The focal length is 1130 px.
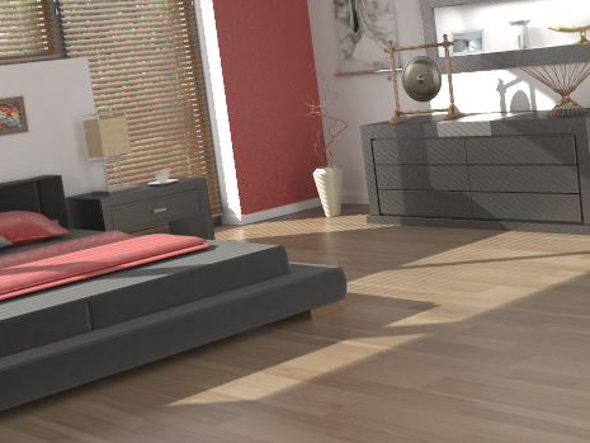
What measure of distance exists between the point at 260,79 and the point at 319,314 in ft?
10.6

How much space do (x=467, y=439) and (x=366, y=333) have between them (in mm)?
1307

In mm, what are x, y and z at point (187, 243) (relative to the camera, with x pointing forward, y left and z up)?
(4880, 453, -91)

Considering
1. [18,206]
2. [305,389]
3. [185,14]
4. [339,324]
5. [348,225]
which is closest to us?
[305,389]

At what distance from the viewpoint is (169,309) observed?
4380mm

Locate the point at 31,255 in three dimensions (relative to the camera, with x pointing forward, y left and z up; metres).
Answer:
(5.12, 1.15, -0.15)

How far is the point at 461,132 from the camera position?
6.22 metres

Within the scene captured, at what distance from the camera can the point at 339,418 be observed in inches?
134

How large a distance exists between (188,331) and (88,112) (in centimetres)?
280

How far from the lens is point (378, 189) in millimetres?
6873

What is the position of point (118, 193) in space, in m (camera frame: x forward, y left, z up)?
(6.47, 0.98, 0.16)

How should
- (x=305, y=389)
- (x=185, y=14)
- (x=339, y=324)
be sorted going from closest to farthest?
(x=305, y=389), (x=339, y=324), (x=185, y=14)

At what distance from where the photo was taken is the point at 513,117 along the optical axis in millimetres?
6099

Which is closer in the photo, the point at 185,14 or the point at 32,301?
the point at 32,301

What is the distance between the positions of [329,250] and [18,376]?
103 inches

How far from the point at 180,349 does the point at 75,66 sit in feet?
9.50

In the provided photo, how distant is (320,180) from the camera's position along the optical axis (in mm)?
7348

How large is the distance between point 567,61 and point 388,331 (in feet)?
8.54

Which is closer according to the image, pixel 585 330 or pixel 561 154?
pixel 585 330

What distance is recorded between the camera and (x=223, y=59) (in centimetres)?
744

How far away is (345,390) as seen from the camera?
12.0ft

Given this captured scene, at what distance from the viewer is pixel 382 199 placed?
6833 millimetres

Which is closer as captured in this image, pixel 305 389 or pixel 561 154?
pixel 305 389
